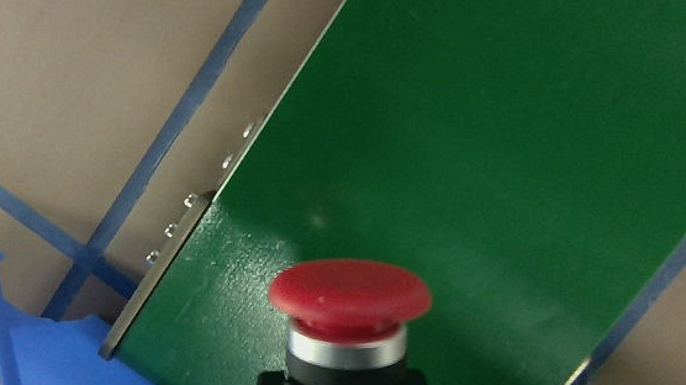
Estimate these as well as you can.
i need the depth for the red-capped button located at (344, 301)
around 139 mm

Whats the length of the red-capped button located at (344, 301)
around 42 mm

